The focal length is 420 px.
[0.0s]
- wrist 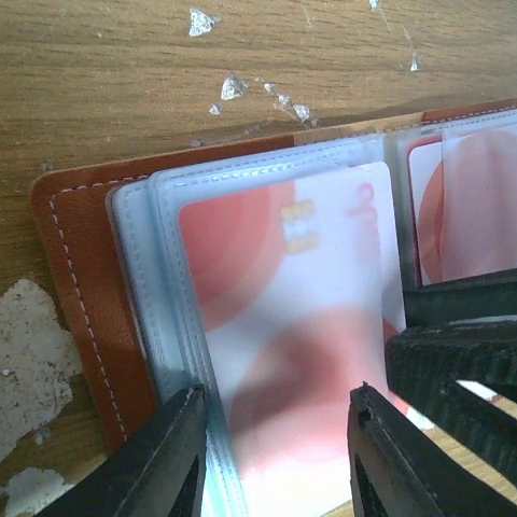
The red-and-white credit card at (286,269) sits 33 mm from the gripper's fingertips.
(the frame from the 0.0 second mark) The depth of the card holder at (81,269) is 84 mm.
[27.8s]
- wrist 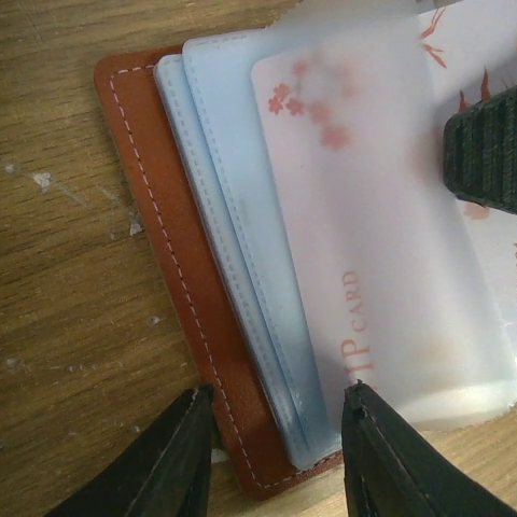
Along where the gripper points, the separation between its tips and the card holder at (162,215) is 16 mm.
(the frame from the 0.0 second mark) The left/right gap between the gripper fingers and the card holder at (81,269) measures 39 mm left.
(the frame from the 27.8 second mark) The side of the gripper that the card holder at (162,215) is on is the left.
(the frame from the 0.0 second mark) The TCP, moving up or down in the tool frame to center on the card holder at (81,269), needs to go 35 mm up.
